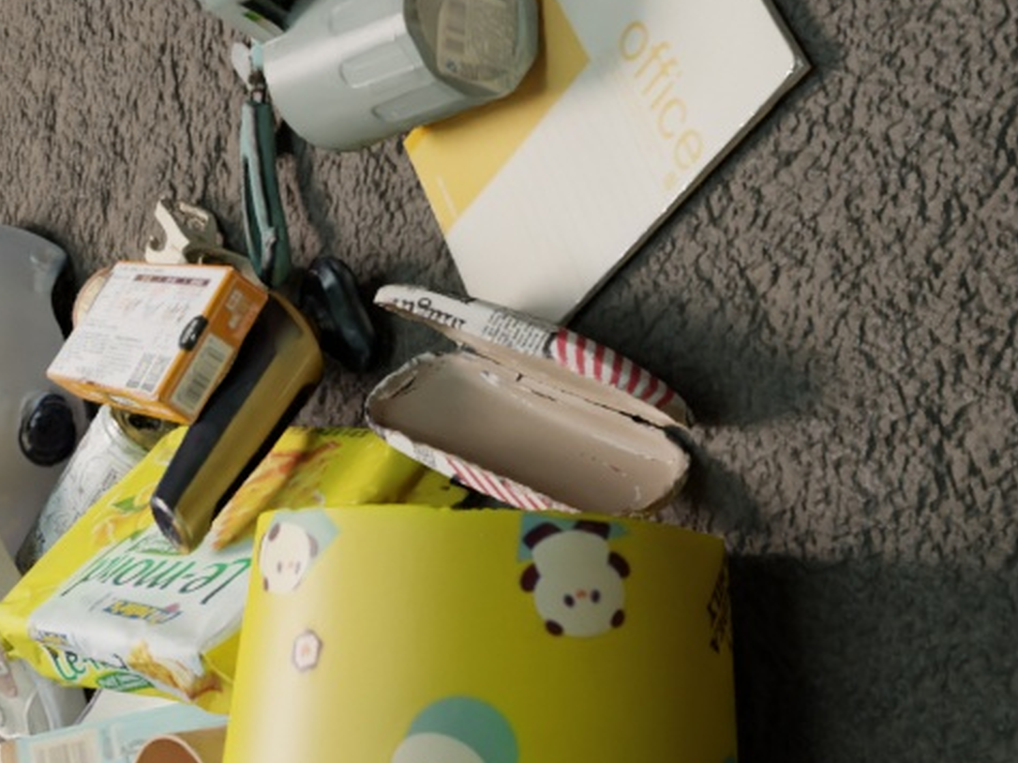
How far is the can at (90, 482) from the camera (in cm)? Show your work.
Edge pixels: (162, 421), (20, 563)
Physical size ≈ 11.7 cm
Size in pixels = √((162 - 20)² + (563 - 421)²) = 201 px
Focal length ≈ 1970 px
Depth = focal length · physical size / size in pixels = 1970 · 11.7 / 201 = 114.7 cm
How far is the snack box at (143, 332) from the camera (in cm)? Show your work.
Edge pixels: (207, 264), (127, 412)
Physical size ≈ 8.5 cm
Size in pixels = √((207 - 127)² + (412 - 264)²) = 168 px
Depth = focal length · physical size / size in pixels = 1970 · 8.5 / 168 = 99.7 cm
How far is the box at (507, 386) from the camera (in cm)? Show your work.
Edge pixels: (384, 378), (687, 477)
Physical size ≈ 13.4 cm
Size in pixels = √((687 - 384)² + (477 - 378)²) = 319 px
Depth = focal length · physical size / size in pixels = 1970 · 13.4 / 319 = 82.8 cm
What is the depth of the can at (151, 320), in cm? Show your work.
Edge pixels: (54, 374), (228, 273)
Physical size ≈ 11.2 cm
Size in pixels = √((228 - 54)² + (374 - 273)²) = 201 px
Depth = focal length · physical size / size in pixels = 1970 · 11.2 / 201 = 109.8 cm
